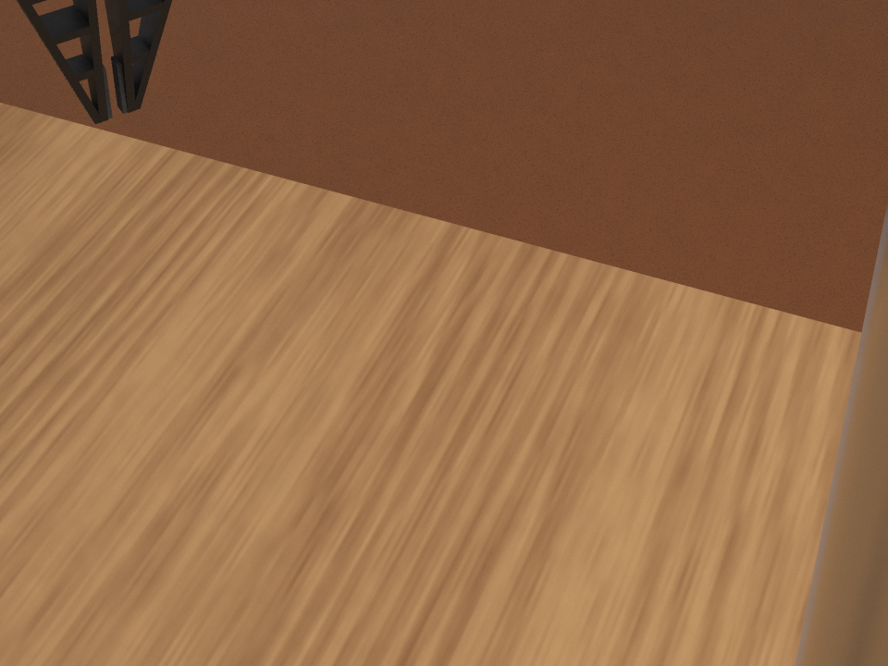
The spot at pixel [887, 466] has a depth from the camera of 12.4 cm.
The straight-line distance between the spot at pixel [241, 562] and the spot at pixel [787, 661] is 24.0 cm.
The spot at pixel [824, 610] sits 14.2 cm from the camera.
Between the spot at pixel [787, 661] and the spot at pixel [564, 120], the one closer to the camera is the spot at pixel [787, 661].
